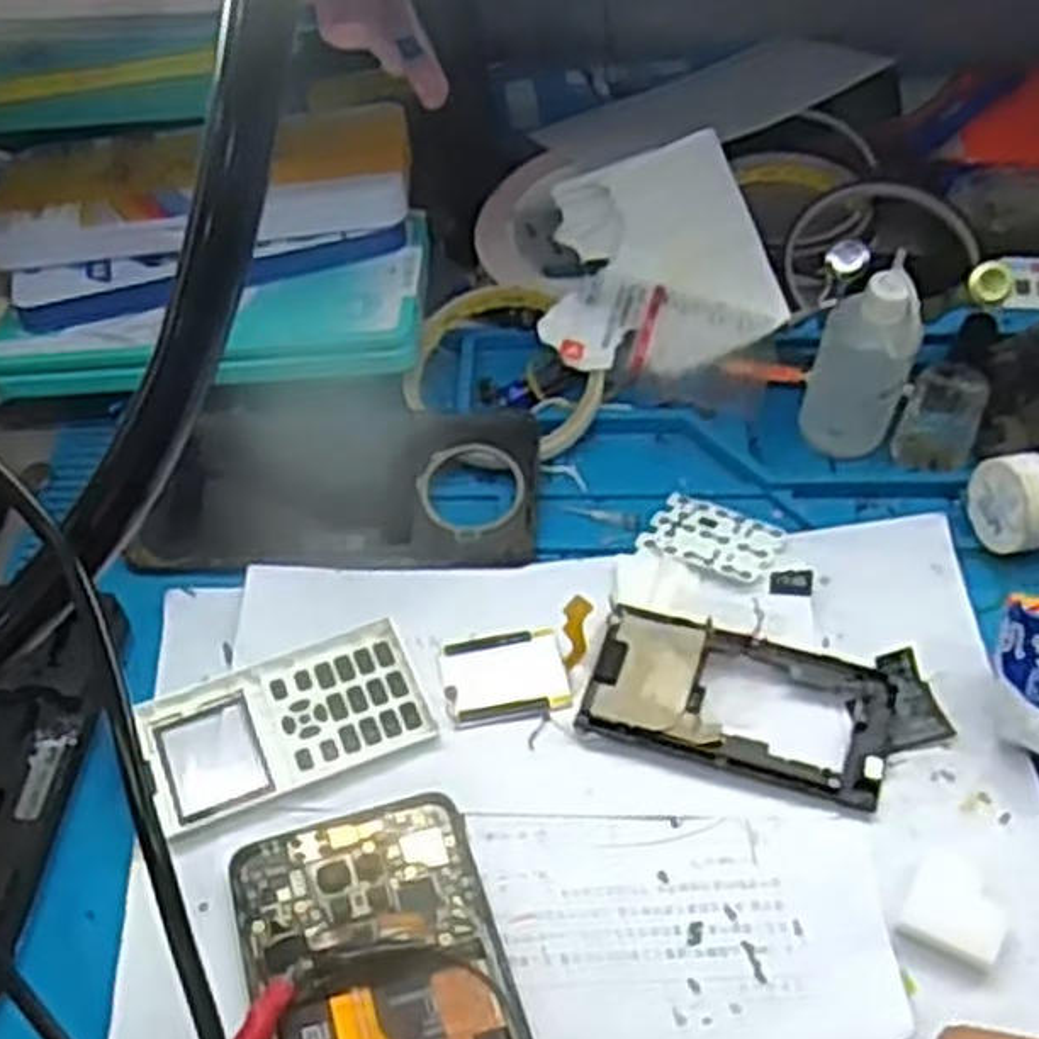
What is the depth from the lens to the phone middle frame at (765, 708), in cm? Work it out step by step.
Opposite edges: (602, 634), (951, 737)
Real size parallel to the image plane ~ 12.6 cm
Size in pixels = sqrt((951 - 602)**2 + (737 - 634)**2) = 364 px
Focal length ~ 1230 px
Depth = focal length * real size / size in pixels = 1230 * 12.6 / 364 = 42.6 cm
